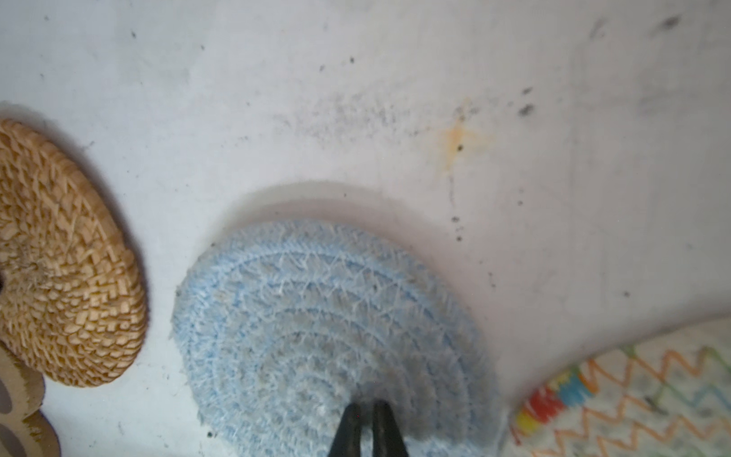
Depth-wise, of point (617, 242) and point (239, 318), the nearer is point (617, 242).
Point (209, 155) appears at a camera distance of 9.3 centimeters.
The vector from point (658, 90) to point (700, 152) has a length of 1.5 centimeters.
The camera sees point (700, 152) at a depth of 6.3 centimeters.
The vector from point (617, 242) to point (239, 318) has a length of 10.2 centimeters.
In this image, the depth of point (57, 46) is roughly 10.0 centimeters.
